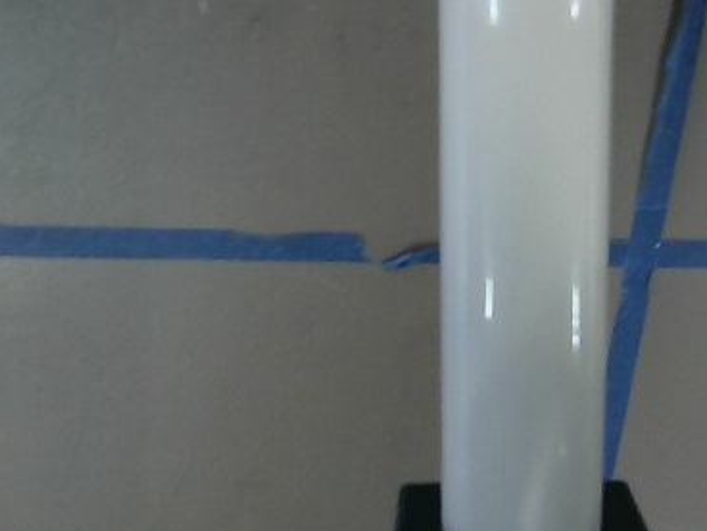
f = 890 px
<question>If you stretched a string from the spot at (469, 201) straight to the spot at (604, 37), how long would it be?</question>
<answer>3.0 centimeters.</answer>
<question>Please report the distance between the lens and the spot at (193, 124).</question>
<answer>24.6 centimeters.</answer>
<question>Which sits in front relative to the camera, the spot at (348, 385) or the spot at (490, 441)?</question>
<answer>The spot at (490, 441).</answer>
<question>Checking: how far is the spot at (193, 124) from the spot at (479, 183)?</question>
<answer>14.0 centimeters.</answer>
<question>The spot at (479, 183) and the spot at (339, 118): which is further from the camera?</question>
<answer>The spot at (339, 118).</answer>
<question>What distance is the spot at (604, 37) from the camera at?</question>
<answer>11.9 centimeters.</answer>
<question>Looking at this photo, what's the depth of the spot at (469, 201)?</question>
<answer>12.5 centimeters.</answer>
